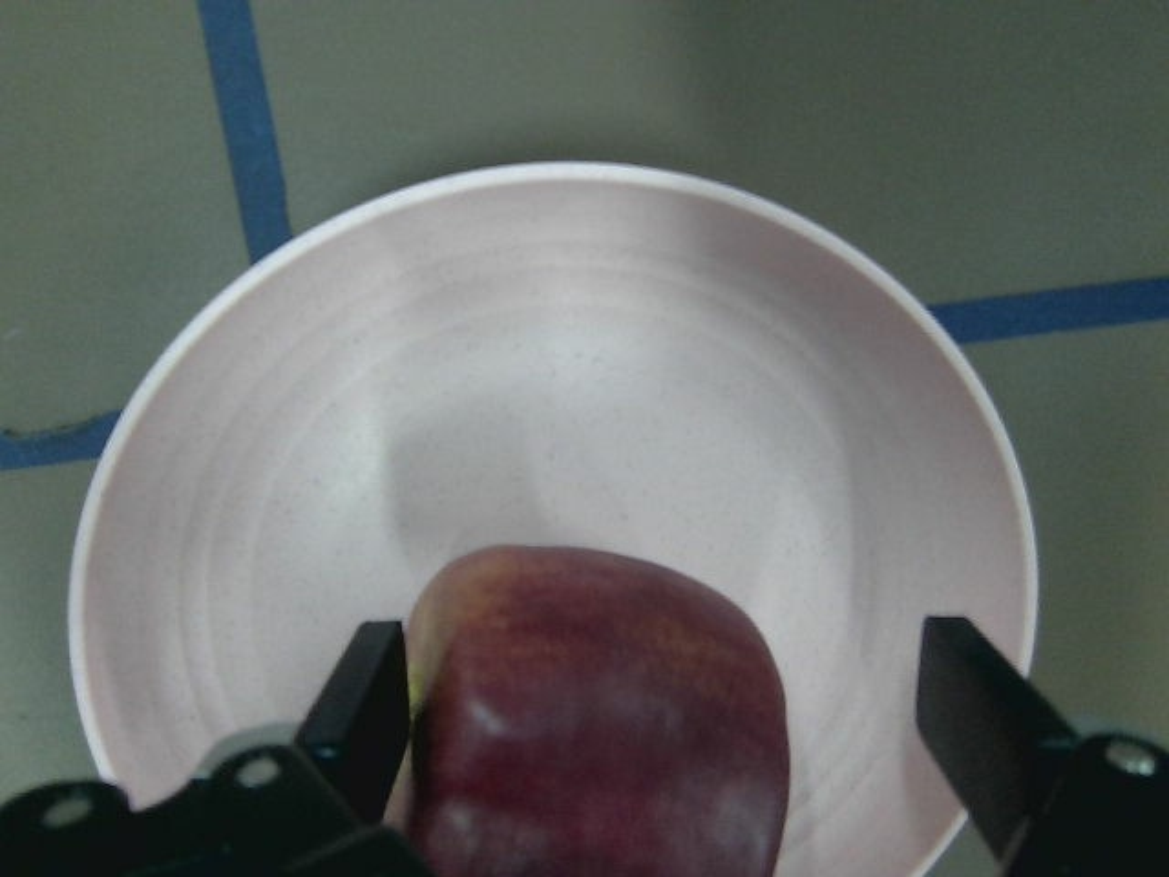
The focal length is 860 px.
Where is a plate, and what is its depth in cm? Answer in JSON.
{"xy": [631, 360], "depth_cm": 18.3}
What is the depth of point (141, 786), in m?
0.174
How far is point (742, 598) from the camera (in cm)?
20.2
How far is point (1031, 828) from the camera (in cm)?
8.6
